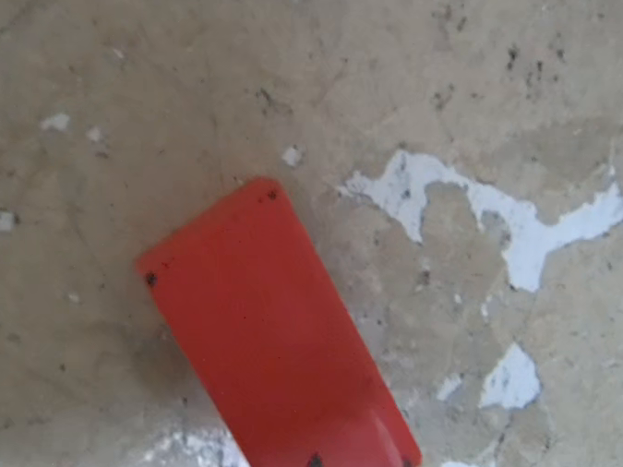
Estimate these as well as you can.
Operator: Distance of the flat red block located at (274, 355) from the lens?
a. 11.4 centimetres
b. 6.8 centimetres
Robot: a.
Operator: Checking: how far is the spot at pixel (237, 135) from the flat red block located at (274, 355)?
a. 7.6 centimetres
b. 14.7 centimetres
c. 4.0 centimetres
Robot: c.
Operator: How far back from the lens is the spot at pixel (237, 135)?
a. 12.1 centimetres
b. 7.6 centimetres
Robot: a.
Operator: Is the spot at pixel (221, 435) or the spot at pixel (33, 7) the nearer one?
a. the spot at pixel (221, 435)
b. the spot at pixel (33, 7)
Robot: b.
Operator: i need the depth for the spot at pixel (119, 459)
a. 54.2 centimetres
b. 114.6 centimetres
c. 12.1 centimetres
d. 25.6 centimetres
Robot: c.
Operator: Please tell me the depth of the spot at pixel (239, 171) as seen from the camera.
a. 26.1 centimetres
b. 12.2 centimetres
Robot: b.
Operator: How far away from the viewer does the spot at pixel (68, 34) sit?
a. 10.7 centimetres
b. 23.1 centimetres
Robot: a.
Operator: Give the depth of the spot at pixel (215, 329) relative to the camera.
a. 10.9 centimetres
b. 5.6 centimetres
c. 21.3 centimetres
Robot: a.
